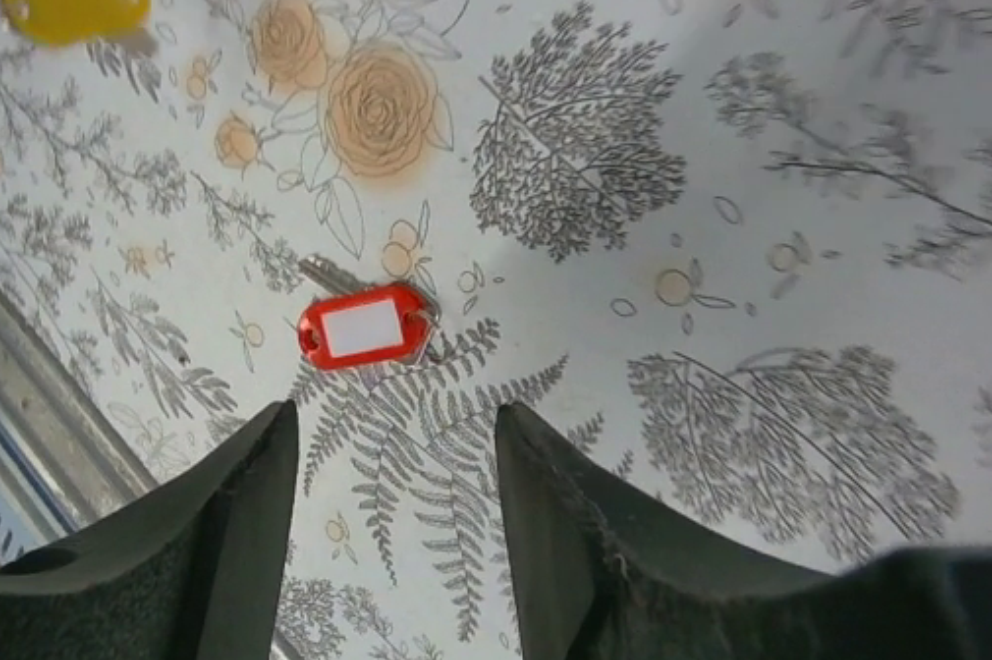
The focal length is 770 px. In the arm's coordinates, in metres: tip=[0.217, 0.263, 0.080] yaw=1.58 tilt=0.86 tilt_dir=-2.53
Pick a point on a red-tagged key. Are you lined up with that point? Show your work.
Red-tagged key: at (380, 325)
Spot straight below the gripper: (550, 341)
Error right in the image ≈ -0.054 m
Error up in the image ≈ -0.001 m
Image right, in the arm's axes = (cos(yaw), sin(yaw)) = (cos(1.58), sin(1.58)) = (-0.009, 1.000)
Image up, in the arm's axes = (-sin(yaw), cos(yaw)) = (-1.000, -0.009)
Move = error right * image right + error up * image up = -0.054 * (-0.009, 1.000) + (-0.001) * (-1.000, -0.009) = (0.001, -0.054) m
New position = tip + move = (0.217, 0.263) + (0.001, -0.054) = (0.218, 0.209) m
Distance to move = sqrt(0.001^2 + (-0.054)^2) = 0.054 m
Lined up (within 0.02 m)? 0.054 >= 0.02, so no
